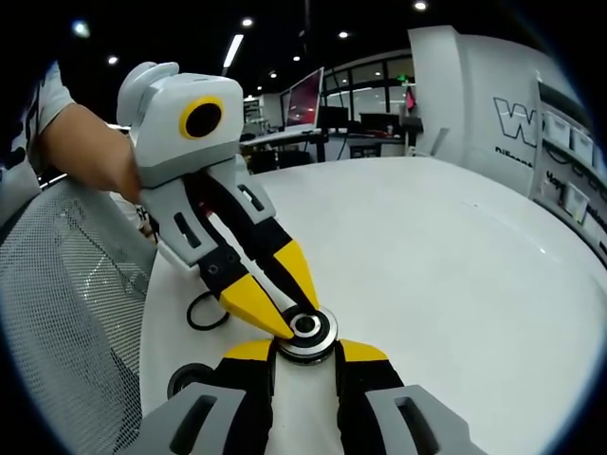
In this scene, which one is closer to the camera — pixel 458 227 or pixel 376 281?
pixel 376 281

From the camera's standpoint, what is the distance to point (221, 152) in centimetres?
11.1

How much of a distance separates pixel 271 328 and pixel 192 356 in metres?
0.078

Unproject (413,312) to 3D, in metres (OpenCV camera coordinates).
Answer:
(0.089, 0.059, 0.142)

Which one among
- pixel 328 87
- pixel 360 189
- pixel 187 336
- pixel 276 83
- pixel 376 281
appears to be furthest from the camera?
pixel 276 83

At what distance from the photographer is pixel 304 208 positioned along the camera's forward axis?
0.318m

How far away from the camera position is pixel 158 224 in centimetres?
9.0

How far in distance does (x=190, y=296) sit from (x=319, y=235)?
0.163m

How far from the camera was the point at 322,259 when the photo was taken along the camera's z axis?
0.208m

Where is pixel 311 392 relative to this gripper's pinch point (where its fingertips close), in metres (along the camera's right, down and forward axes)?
(0.000, 0.032, -0.028)

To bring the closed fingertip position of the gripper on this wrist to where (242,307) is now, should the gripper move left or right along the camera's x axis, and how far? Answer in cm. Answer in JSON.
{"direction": "left", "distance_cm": 3.8}

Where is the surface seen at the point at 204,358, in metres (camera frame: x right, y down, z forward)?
(-0.075, 0.087, 0.116)

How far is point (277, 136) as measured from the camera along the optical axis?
565mm

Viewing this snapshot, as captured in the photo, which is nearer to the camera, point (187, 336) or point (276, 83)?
point (187, 336)

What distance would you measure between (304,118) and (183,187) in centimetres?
66.4

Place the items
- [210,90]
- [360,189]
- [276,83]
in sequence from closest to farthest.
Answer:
[210,90] < [360,189] < [276,83]

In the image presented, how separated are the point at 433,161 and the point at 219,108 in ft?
3.150

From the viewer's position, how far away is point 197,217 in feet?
0.351

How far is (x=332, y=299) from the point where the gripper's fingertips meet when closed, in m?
0.044

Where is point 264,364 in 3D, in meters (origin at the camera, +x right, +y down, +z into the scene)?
(-0.019, 0.057, 0.078)

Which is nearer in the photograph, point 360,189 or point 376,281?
point 376,281

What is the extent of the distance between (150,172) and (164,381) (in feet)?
0.467

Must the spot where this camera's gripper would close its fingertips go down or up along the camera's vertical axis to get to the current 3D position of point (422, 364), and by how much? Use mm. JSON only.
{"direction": "down", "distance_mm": 24}

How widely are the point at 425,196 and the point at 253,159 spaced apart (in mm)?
3053

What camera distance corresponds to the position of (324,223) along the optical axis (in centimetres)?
27.3

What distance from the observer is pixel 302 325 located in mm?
121

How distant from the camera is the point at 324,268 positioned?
0.641 feet
